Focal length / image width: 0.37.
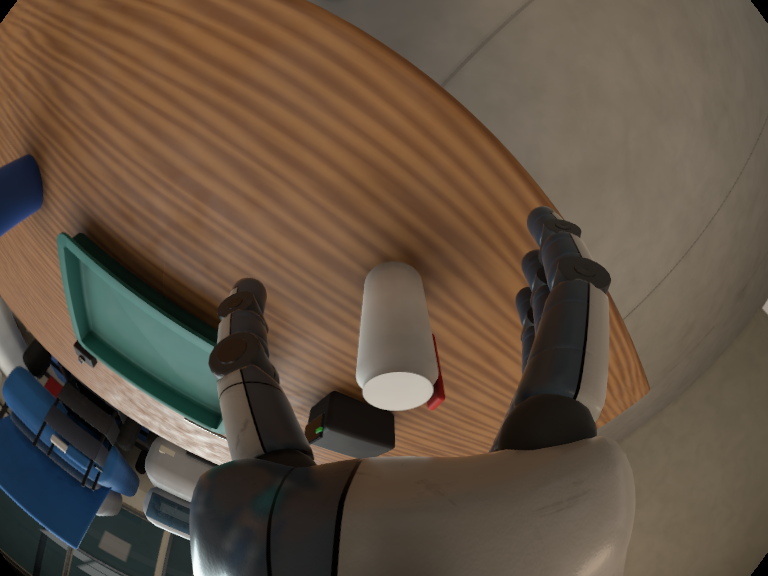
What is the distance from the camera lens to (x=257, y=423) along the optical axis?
64 mm

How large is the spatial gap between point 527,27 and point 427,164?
101.7 cm

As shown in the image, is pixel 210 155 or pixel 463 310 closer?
pixel 210 155

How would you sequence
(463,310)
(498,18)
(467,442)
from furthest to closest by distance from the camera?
(498,18)
(467,442)
(463,310)

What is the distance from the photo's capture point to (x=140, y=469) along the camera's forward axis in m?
2.496

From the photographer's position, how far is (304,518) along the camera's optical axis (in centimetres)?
2.4

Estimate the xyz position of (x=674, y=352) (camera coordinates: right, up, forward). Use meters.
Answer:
(2.834, -0.629, 1.631)

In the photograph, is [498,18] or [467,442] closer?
[467,442]

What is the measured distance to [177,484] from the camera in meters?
1.601

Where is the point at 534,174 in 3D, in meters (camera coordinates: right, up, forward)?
(0.565, 0.426, 0.892)

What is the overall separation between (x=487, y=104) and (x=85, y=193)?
1.026 m

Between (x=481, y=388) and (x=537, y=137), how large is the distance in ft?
3.104

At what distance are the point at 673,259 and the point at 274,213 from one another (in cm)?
206.8

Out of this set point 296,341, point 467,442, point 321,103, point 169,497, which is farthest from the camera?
point 169,497

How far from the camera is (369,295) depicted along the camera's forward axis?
0.591 ft

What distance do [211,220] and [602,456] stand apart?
233mm

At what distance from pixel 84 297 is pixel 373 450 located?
0.424 m

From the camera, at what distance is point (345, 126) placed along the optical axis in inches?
5.79

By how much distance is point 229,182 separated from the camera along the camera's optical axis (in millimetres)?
164

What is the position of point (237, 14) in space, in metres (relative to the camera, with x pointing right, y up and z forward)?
(-0.090, 0.169, 0.096)

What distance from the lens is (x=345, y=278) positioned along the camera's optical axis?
210 millimetres

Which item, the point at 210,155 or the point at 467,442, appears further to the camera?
the point at 467,442

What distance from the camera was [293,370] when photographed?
0.275 meters
